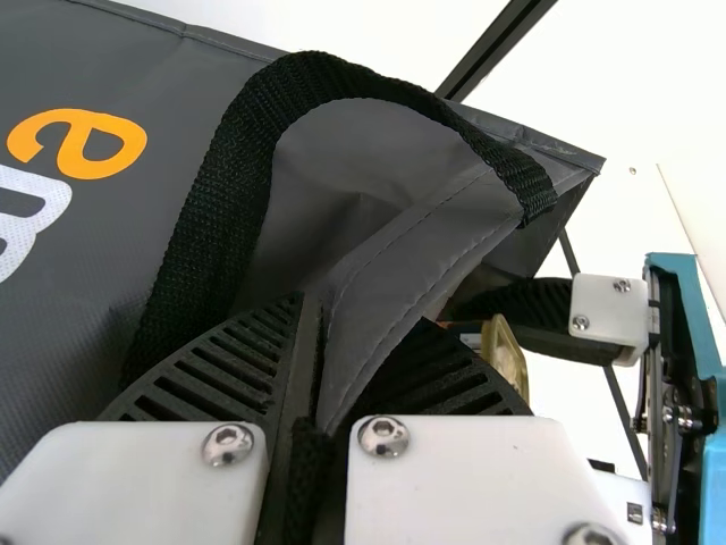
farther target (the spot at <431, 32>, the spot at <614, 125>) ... spot at <614, 125>
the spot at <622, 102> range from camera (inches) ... 20.9
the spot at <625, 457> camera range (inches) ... 18.5
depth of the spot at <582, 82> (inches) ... 18.8
